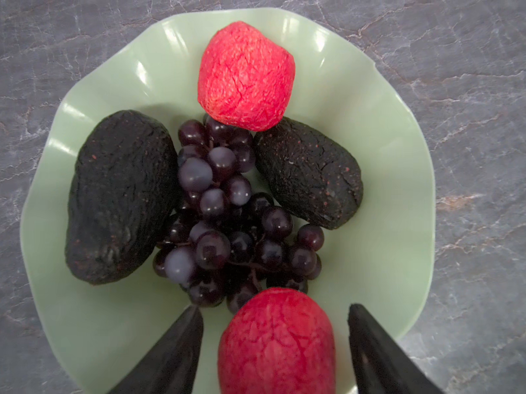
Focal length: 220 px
Tell me the actual length of the avocado at x=124, y=193. I need it in centimeters.
8.8 cm.
Measure the avocado at x=124, y=193 to the fruit bowl at x=105, y=323, straight line. I need it in centimeters.
6.9 cm.
